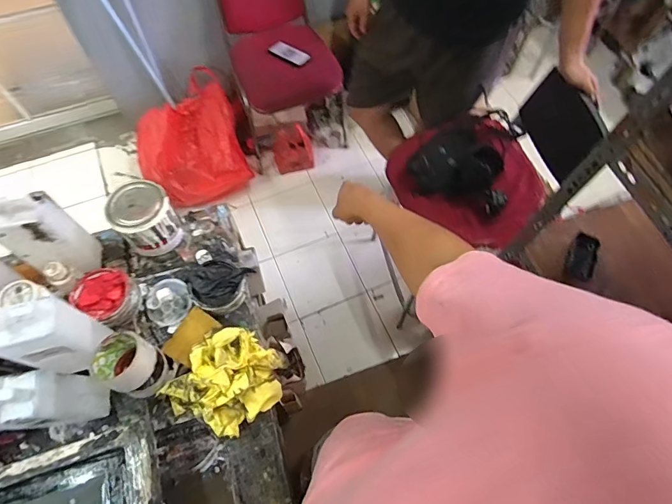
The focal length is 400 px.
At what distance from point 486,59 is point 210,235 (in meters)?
0.900

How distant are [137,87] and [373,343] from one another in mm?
1541

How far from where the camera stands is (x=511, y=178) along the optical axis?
1.137 meters

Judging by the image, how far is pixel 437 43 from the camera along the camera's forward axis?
3.624 ft

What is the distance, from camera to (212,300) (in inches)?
30.04

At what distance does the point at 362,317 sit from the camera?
64.47 inches

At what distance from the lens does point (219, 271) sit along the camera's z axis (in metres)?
0.780

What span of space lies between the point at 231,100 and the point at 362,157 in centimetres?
69.1

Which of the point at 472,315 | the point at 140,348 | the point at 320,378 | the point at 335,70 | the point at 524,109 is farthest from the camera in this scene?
the point at 335,70

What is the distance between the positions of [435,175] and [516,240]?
0.294 m

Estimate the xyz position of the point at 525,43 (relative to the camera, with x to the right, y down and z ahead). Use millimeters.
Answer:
(1072, -1178, 2287)

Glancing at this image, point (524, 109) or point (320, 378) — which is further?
point (320, 378)

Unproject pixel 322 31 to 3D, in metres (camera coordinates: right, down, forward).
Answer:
(-0.067, -1.094, 2.006)

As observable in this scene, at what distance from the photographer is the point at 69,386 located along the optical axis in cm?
59.1

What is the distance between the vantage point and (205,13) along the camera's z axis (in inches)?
67.20

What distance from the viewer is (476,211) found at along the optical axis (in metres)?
1.116

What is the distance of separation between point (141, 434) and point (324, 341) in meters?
0.979

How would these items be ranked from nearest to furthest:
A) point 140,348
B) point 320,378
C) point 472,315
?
point 472,315, point 140,348, point 320,378

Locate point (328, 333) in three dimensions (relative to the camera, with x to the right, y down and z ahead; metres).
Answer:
(-0.028, 0.322, 1.592)

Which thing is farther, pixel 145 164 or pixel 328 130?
pixel 328 130

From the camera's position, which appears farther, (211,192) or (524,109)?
(211,192)

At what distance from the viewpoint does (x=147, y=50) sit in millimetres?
1689

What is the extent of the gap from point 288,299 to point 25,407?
1.155m
